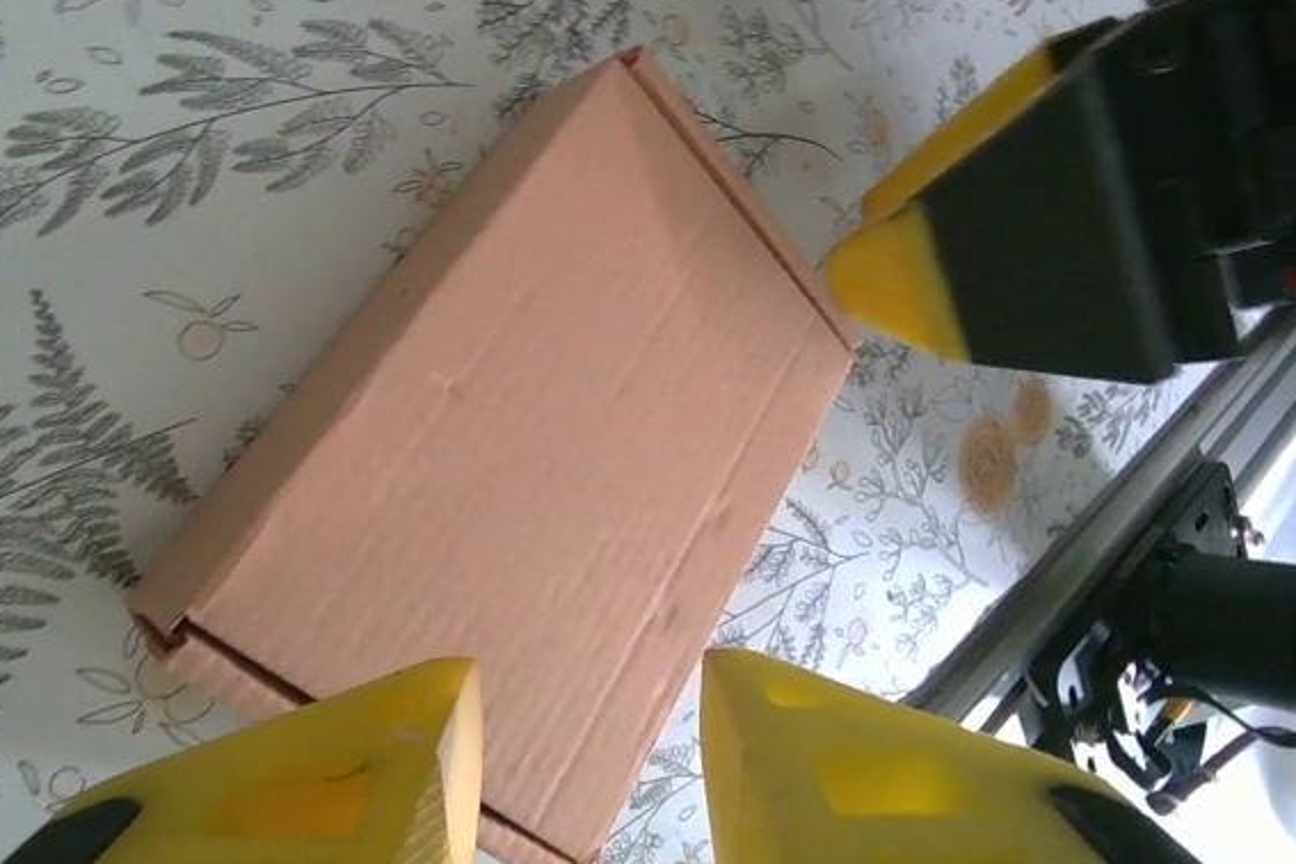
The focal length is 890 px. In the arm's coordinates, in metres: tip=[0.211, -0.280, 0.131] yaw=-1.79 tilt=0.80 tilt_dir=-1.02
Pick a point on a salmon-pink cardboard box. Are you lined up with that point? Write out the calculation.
Salmon-pink cardboard box: at (531, 462)
Where the gripper would land, going straight down: (335, 600)
Error right in the picture ~ 0.040 m
Error up in the picture ~ 0.023 m
Picture right, in the arm's axes = (cos(yaw), sin(yaw)) = (cos(-1.79), sin(-1.79)) = (-0.217, -0.976)
Picture up, in the arm's axes = (-sin(yaw), cos(yaw)) = (0.976, -0.217)
Move = error right * picture right + error up * picture up = 0.040 * (-0.217, -0.976) + 0.023 * (0.976, -0.217) = (0.014, -0.044) m
New position = tip + move = (0.211, -0.280) + (0.014, -0.044) = (0.225, -0.324) m
Distance to move = sqrt(0.014**2 + (-0.044)**2) = 0.046 m
Lined up (within 0.02 m)? 0.046 >= 0.02, so no
